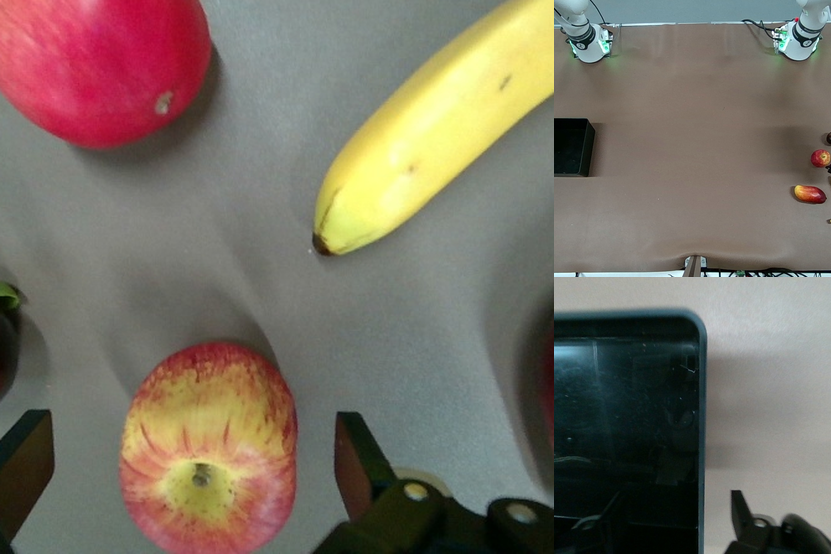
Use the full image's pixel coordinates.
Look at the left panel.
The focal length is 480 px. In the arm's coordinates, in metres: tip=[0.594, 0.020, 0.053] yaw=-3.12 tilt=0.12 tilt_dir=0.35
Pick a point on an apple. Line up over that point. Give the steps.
Apple: pixel (210, 449)
Spot straight below the gripper: (194, 443)
Gap right in the image ~ 0.006 m
Gap up in the image ~ 0.001 m
Image right, in the arm's axes = (cos(yaw), sin(yaw)) = (cos(-3.12), sin(-3.12)) = (-1.000, -0.022)
Image up, in the arm's axes = (-sin(yaw), cos(yaw)) = (0.022, -1.000)
Move = gap right * image right + gap up * image up = 0.006 * (-1.000, -0.022) + 0.001 * (0.022, -1.000) = (-0.006, -0.001) m
Target = tip + move = (0.594, 0.020) + (-0.006, -0.001) = (0.588, 0.019) m
Length of the move = sqrt((-0.006)**2 + (-0.001)**2) = 0.006 m
Lined up already (within 0.02 m)? 0.006 < 0.02, so yes
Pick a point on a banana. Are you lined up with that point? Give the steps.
Banana: pixel (456, 133)
Spot straight below the gripper: (194, 443)
Gap right in the image ~ 0.088 m
Gap up in the image ~ 0.103 m
Image right, in the arm's axes = (cos(yaw), sin(yaw)) = (cos(-3.12), sin(-3.12)) = (-1.000, -0.022)
Image up, in the arm's axes = (-sin(yaw), cos(yaw)) = (0.022, -1.000)
Move = gap right * image right + gap up * image up = 0.088 * (-1.000, -0.022) + 0.103 * (0.022, -1.000) = (-0.086, -0.105) m
Target = tip + move = (0.594, 0.020) + (-0.086, -0.105) = (0.508, -0.085) m
Length of the move = sqrt((-0.086)**2 + (-0.105)**2) = 0.136 m
Lined up (within 0.02 m)? 0.136 >= 0.02, so no
